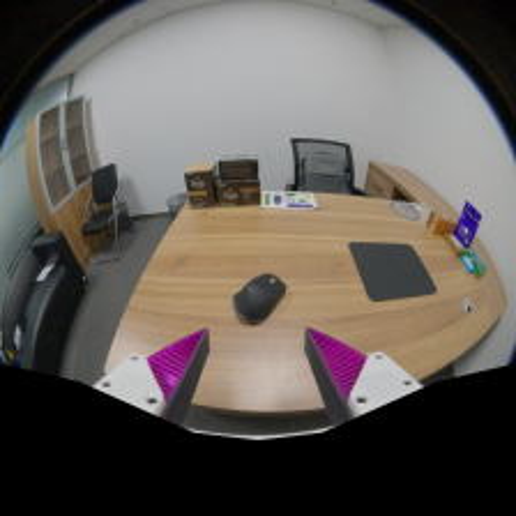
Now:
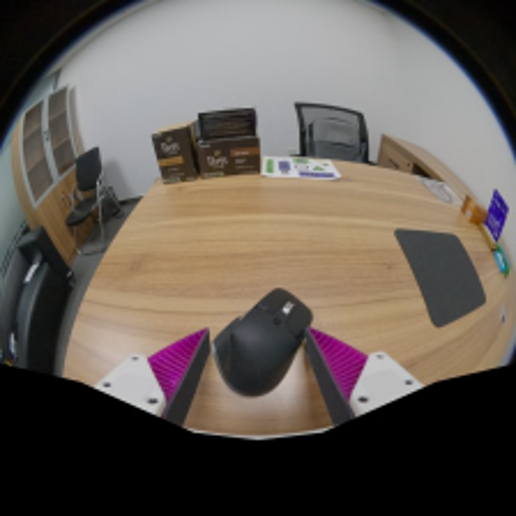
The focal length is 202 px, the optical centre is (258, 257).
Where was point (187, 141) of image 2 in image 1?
[210, 180]
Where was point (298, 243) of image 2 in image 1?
[281, 250]
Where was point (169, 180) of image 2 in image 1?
[195, 206]
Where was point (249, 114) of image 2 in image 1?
[253, 163]
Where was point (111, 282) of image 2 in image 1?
[162, 270]
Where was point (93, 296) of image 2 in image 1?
[147, 279]
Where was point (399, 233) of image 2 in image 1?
[352, 245]
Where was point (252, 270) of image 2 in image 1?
[253, 264]
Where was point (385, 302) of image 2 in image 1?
[332, 283]
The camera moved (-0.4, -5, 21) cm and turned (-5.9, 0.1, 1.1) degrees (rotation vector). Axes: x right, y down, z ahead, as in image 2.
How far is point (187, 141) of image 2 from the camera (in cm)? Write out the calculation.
In image 1: (210, 180)
Lens distortion: too large to triangulate
Depth ≈ 38.6 cm
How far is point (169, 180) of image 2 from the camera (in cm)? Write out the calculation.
In image 1: (195, 206)
Lens distortion: too large to triangulate
Depth ≈ 45.6 cm
